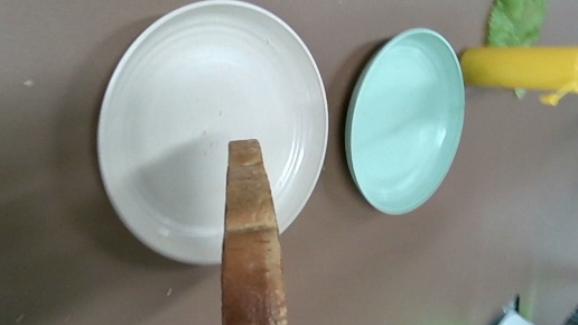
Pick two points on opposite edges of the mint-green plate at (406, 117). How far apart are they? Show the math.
Actual span ≈ 19.9 cm
Edges: (386, 212), (423, 29)
Span in the image = sqrt((423 - 386)^2 + (212 - 29)^2) = 187 px
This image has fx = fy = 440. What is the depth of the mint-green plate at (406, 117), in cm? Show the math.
Depth = focal length * actual span / span in the image = 440 * 19.9 / 187 = 46.8 cm
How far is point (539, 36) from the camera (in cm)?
67.0
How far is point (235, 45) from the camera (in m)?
0.333
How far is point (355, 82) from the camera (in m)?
0.441
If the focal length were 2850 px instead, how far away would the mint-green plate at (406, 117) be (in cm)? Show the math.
Depth = focal length * actual span / span in the image = 2850 * 19.9 / 187 = 303.3 cm
